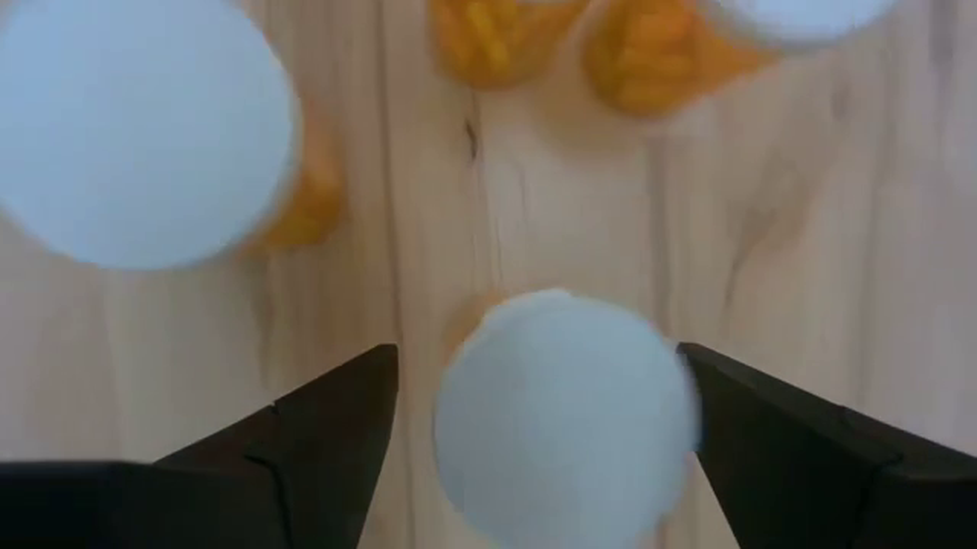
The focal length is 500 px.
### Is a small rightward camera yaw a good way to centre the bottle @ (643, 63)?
Yes

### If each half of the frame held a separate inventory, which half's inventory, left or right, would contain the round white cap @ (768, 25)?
Right

